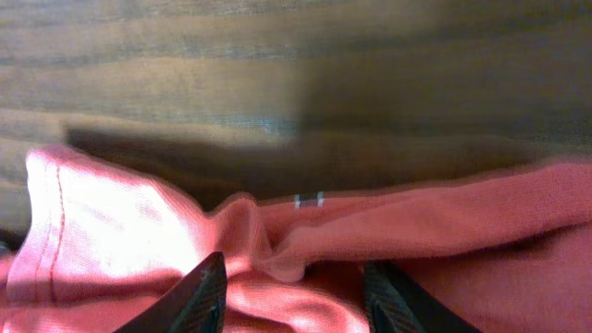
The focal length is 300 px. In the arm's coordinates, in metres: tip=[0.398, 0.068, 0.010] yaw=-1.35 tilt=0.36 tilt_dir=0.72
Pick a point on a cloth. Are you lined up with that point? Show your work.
Cloth: at (122, 234)
Where the gripper would land: (292, 275)
Error right in the picture ≈ -0.071 m
Error up in the picture ≈ 0.005 m
Picture right, in the arm's axes = (cos(yaw), sin(yaw)) = (cos(-1.35), sin(-1.35)) = (0.219, -0.976)
Picture up, in the arm's axes = (-sin(yaw), cos(yaw)) = (0.976, 0.219)
Move = error right × picture right + error up × picture up = -0.071 × (0.219, -0.976) + 0.005 × (0.976, 0.219) = (-0.011, 0.070) m
Goal = tip + move = (0.398, 0.068) + (-0.011, 0.070) = (0.387, 0.138) m
Distance to move = √((-0.011)² + 0.070²) = 0.071 m
Lined up (within 0.02 m)? 0.071 ≥ 0.02, so no
